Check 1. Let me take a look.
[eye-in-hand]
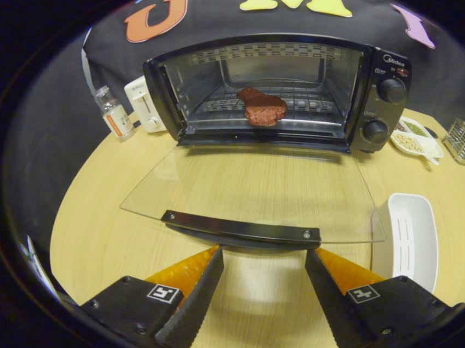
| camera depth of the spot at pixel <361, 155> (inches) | 9.0 |
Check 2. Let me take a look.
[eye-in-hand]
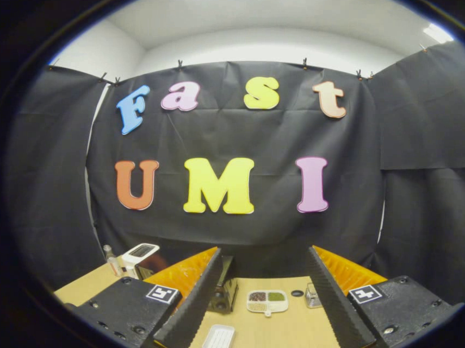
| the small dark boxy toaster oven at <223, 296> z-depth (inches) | 16.1 |
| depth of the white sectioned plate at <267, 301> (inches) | 19.0 |
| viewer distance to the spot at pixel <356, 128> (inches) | 27.9 |
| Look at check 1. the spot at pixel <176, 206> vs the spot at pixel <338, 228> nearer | spot at pixel <338, 228> |
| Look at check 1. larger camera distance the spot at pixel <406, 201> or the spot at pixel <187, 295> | spot at pixel <406, 201> |
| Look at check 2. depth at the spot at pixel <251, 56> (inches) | 32.6 |
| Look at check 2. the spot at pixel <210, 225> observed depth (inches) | 32.5 |
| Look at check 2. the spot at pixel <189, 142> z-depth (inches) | 34.7 |
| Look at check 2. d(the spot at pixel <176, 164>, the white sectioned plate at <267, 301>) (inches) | 33.1 |
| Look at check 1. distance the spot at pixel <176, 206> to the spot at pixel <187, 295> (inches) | 6.3 |
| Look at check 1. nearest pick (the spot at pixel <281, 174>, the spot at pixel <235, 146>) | spot at pixel <281, 174> |
